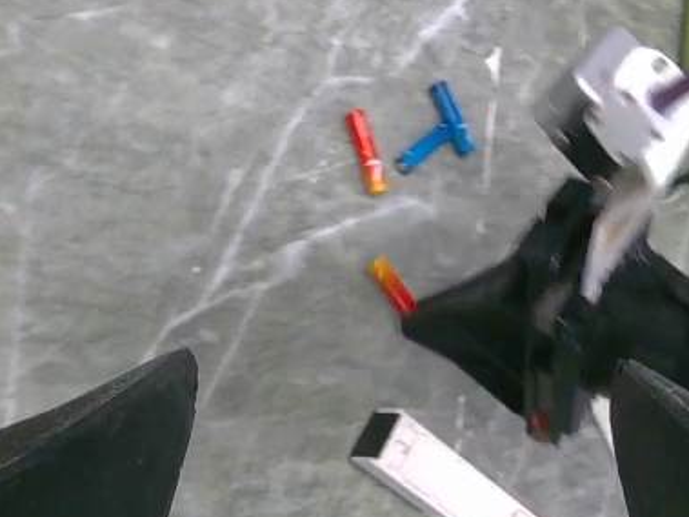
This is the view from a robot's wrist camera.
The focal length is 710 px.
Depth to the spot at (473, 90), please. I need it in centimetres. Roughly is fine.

About 42cm

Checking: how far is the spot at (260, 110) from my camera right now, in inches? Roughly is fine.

About 14in

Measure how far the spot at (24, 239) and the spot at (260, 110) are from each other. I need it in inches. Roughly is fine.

About 5in

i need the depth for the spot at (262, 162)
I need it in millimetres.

About 342mm

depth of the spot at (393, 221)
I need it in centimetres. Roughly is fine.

About 38cm

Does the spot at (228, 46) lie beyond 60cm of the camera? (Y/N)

N

